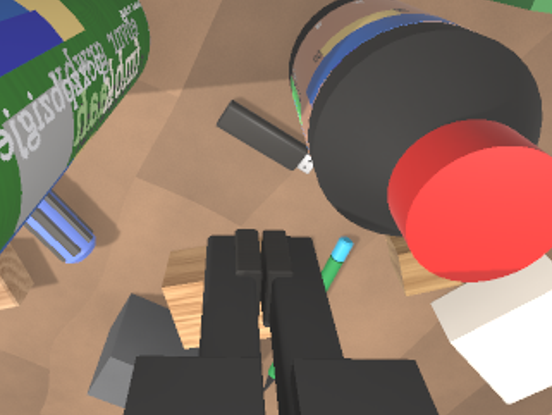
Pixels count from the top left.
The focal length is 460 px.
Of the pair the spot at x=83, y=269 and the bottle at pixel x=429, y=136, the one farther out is the spot at x=83, y=269.
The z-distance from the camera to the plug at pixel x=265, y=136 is 19.3 cm.
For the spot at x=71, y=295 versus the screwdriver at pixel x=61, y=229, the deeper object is the spot at x=71, y=295.
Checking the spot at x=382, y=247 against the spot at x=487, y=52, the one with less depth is the spot at x=487, y=52.
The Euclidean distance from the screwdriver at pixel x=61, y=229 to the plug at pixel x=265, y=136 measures 10.2 cm.
